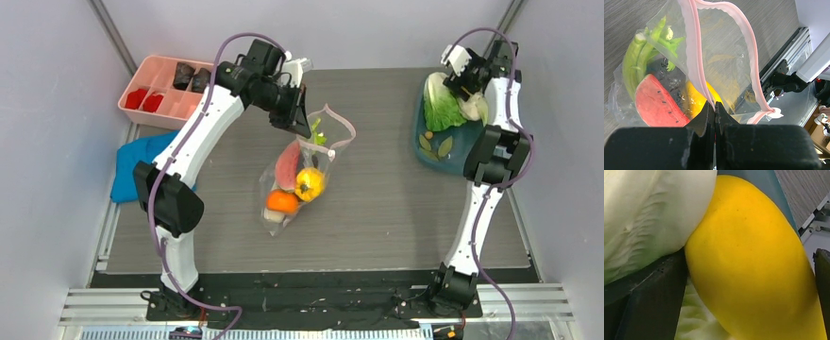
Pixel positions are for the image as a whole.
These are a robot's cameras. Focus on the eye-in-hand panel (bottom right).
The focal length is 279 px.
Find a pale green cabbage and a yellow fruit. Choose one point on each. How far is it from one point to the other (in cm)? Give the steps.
Pale green cabbage: pixel (604, 173), depth ≈ 8.7 cm
Yellow fruit: pixel (754, 272), depth ≈ 11.6 cm
Offset across the image ≈ 6.0 cm
Depth offset = 11.6 − 8.7 = 2.9 cm
Total distance = √(offset across the image² + depth offset²) = √(6.0² + 2.9²) = 6.7 cm
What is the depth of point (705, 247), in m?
0.12
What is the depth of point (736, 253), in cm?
11.5
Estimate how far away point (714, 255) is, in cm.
11.5
